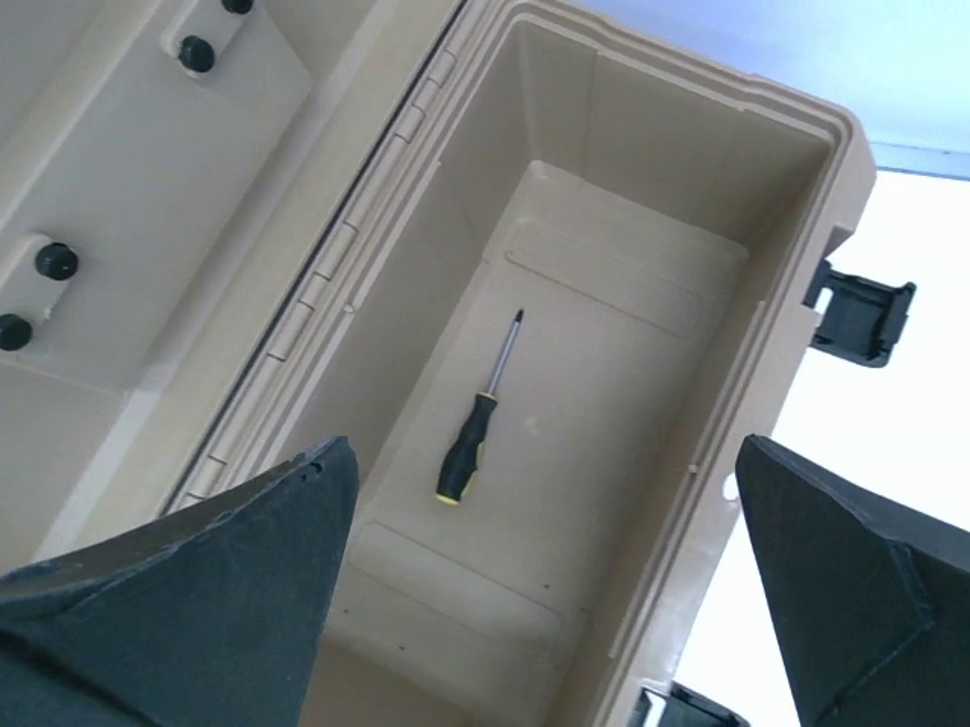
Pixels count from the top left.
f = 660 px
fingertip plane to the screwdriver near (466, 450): 17.9 centimeters
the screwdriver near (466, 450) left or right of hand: left
